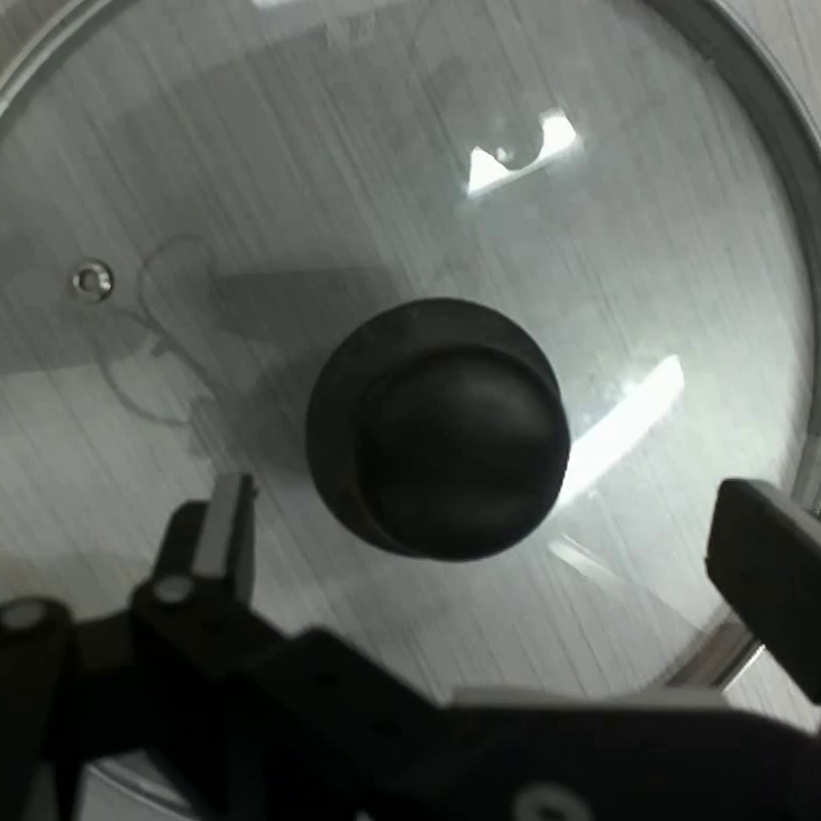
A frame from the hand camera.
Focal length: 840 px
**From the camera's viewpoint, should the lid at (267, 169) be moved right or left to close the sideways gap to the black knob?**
right

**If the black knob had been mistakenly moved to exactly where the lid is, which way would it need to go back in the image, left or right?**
right

